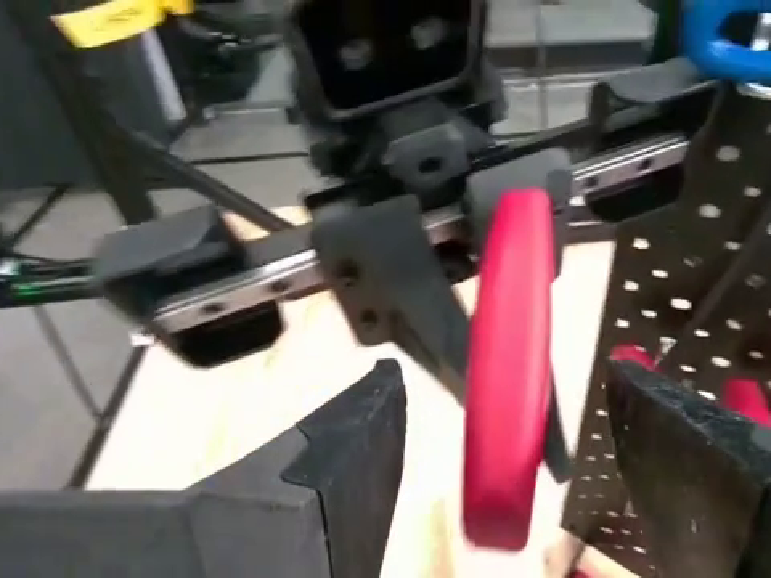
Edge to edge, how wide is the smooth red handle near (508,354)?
1.5 cm.

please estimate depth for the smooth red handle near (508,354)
9.3 cm.

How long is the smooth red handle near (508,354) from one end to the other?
7.2 cm.

